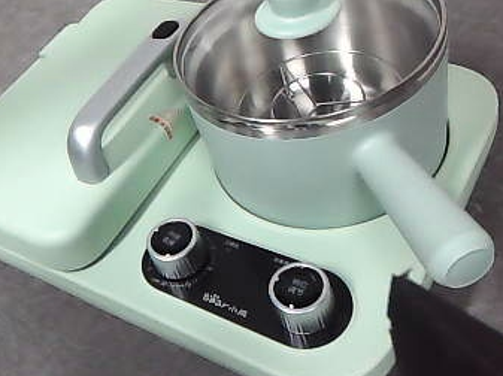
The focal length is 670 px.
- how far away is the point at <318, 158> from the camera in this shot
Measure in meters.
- Approx. 0.358 m.
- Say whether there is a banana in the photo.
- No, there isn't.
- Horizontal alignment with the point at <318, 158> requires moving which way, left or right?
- Right.
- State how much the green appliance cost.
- Can't tell from the photo.
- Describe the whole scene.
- A mint green cooking appliance sits on a grey surface. A matching pot with a clear lid and a long handle rests on its right side, and a green cover with a silver handle is on its left. A black panel with two knobs is at the front, and a dark shape pokes in at the lower right.
